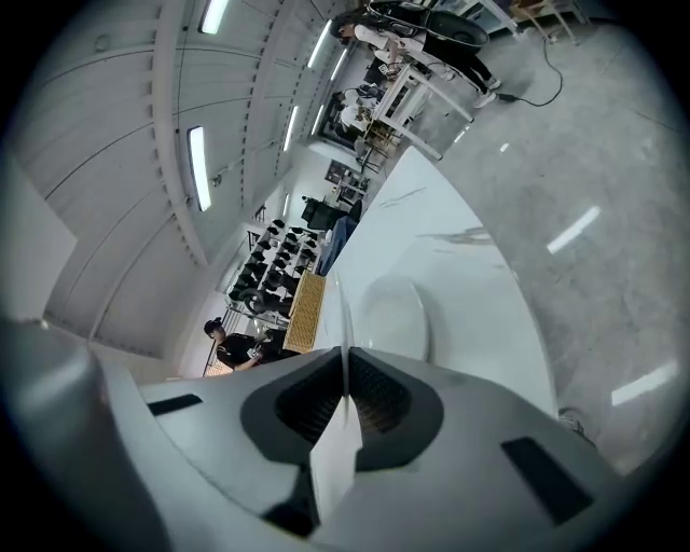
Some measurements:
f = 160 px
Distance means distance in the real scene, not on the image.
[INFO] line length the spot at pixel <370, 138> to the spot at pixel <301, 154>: 229 centimeters.
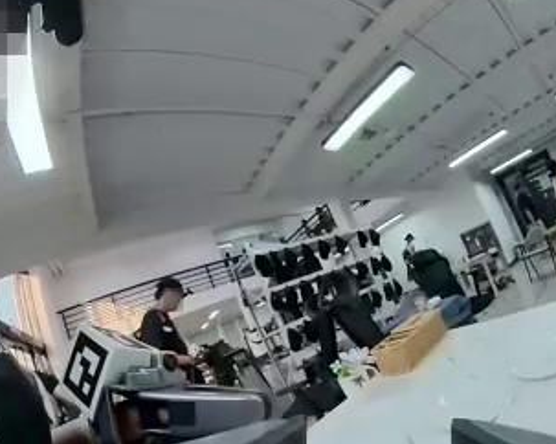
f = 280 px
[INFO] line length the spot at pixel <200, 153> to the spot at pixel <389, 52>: 209 centimeters.
